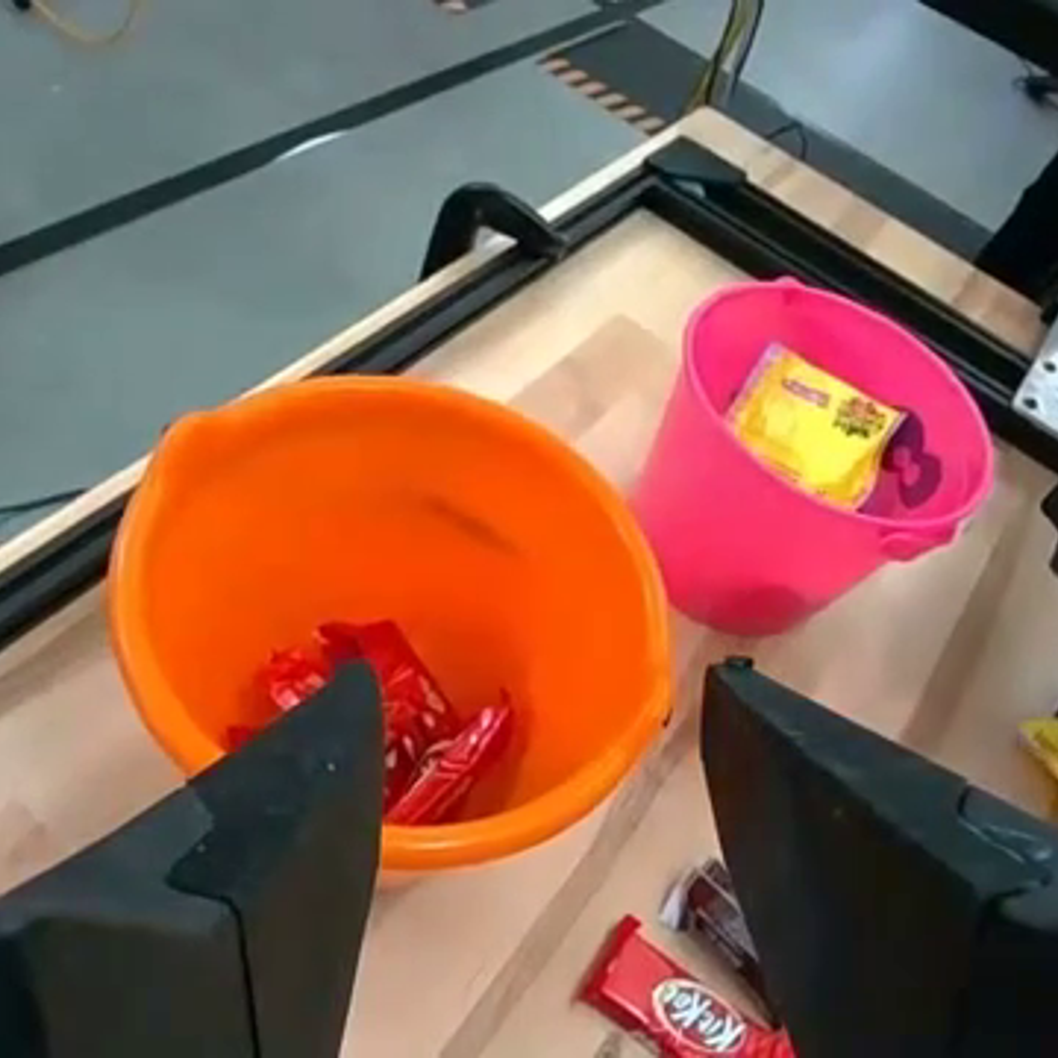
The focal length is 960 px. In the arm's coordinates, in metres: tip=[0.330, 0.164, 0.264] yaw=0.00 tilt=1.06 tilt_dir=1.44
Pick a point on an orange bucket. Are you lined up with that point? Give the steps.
Orange bucket: pixel (357, 498)
Going straight down, the gripper lands: below the image
Offset right in the image ≈ -0.010 m
Offset up in the image ≈ 0.182 m
Image right, in the arm's axes = (cos(yaw), sin(yaw)) = (cos(0.00), sin(0.00)) = (1.000, 0.000)
Image up, in the arm's axes = (-sin(yaw), cos(yaw)) = (0.000, 1.000)
Move = offset right * image right + offset up * image up = -0.010 * (1.000, 0.000) + 0.182 * (0.000, 1.000) = (-0.010, 0.182) m
Goal = tip + move = (0.330, 0.164) + (-0.010, 0.182) = (0.320, 0.346) m
Distance to move = sqrt((-0.010)^2 + 0.182^2) = 0.182 m
Lined up (within 0.02 m)? 0.182 >= 0.02, so no
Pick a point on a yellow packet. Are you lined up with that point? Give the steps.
Yellow packet: pixel (815, 427)
Going straight down, the gripper lands: below the image
Offset right in the image ≈ 0.210 m
Offset up in the image ≈ 0.284 m
Image right, in the arm's axes = (cos(yaw), sin(yaw)) = (cos(0.00), sin(0.00)) = (1.000, 0.000)
Image up, in the arm's axes = (-sin(yaw), cos(yaw)) = (0.000, 1.000)
Move = offset right * image right + offset up * image up = 0.210 * (1.000, 0.000) + 0.284 * (0.000, 1.000) = (0.210, 0.284) m
Goal = tip + move = (0.330, 0.164) + (0.210, 0.284) = (0.540, 0.448) m
Distance to move = sqrt(0.210^2 + 0.284^2) = 0.353 m
Lined up (within 0.02 m)? 0.353 >= 0.02, so no
